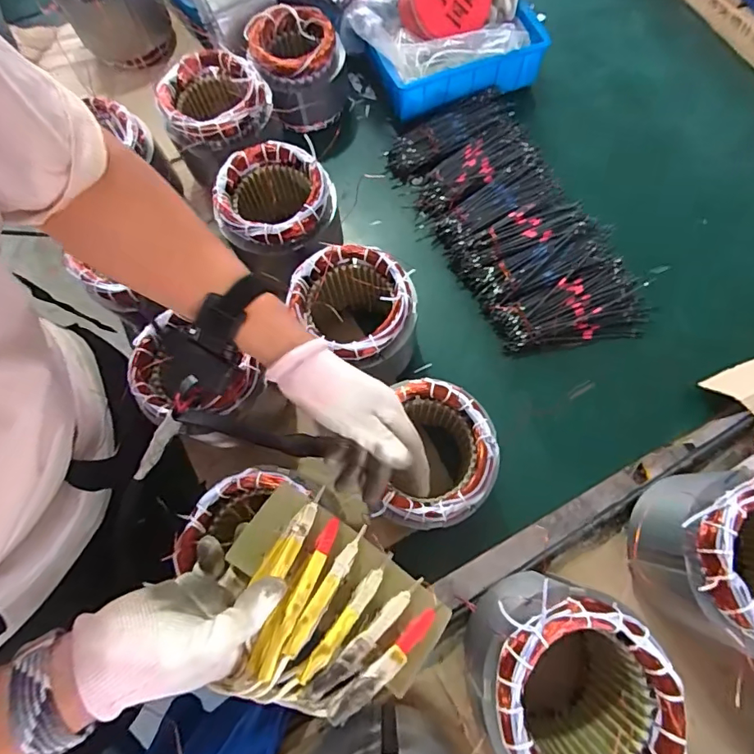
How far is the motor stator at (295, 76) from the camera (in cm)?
77.5
